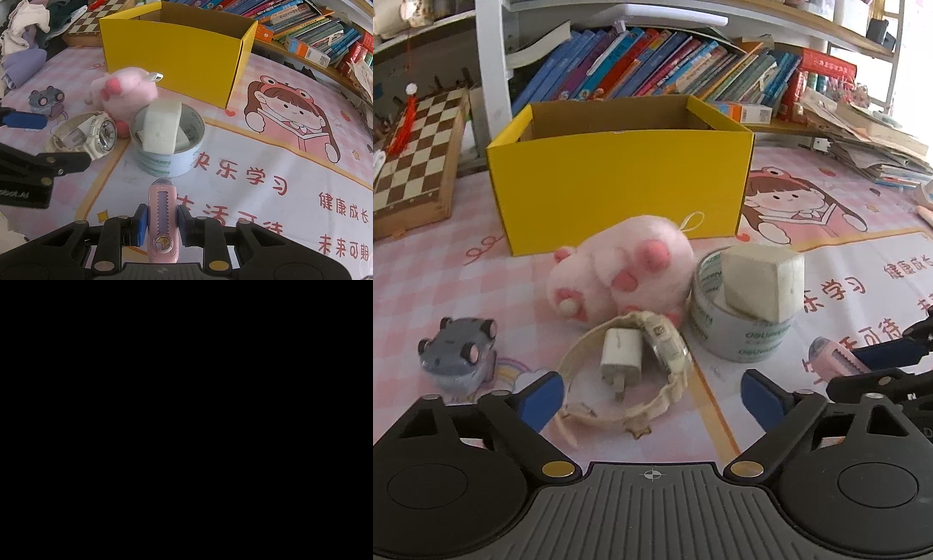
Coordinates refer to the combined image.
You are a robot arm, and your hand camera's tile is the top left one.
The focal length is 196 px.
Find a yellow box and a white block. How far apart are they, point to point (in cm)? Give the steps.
Yellow box: pixel (180, 49), depth ≈ 24.1 cm
White block: pixel (161, 128), depth ≈ 16.6 cm
Offset in the image plane ≈ 13.4 cm
Depth offset = 24.1 − 16.6 = 7.5 cm
Distance = √(offset in the image plane² + depth offset²) = √(13.4² + 7.5²) = 15.4 cm
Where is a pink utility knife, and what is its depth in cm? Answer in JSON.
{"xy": [162, 219], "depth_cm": 13.9}
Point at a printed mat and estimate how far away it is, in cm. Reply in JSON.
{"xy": [285, 155], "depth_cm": 23.9}
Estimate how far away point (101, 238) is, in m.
0.075
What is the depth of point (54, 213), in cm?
19.4
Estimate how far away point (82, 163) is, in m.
0.151
